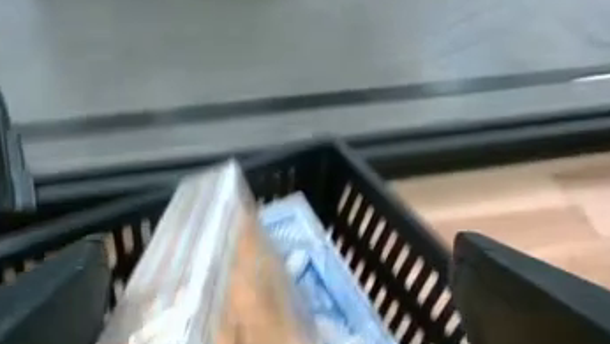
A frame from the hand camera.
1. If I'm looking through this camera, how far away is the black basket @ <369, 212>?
23.2 cm
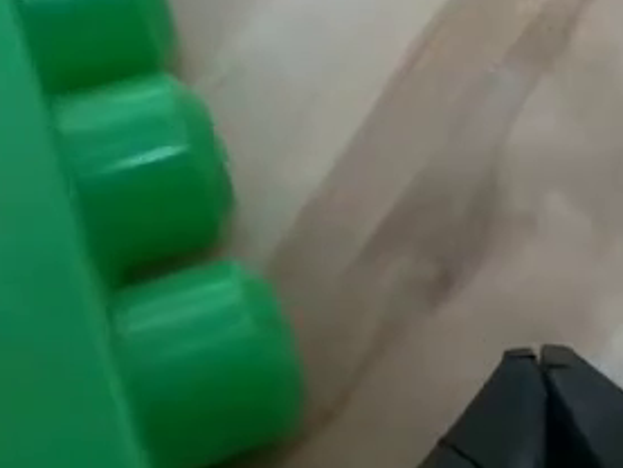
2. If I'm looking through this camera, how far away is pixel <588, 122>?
14.0 cm
